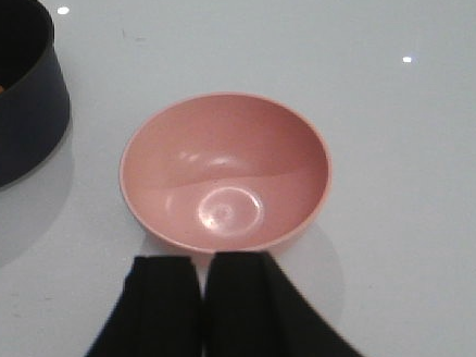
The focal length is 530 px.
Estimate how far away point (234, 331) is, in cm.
9.1
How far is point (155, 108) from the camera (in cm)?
47.8
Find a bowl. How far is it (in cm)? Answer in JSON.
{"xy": [226, 171], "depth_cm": 40.6}
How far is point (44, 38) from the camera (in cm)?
45.4
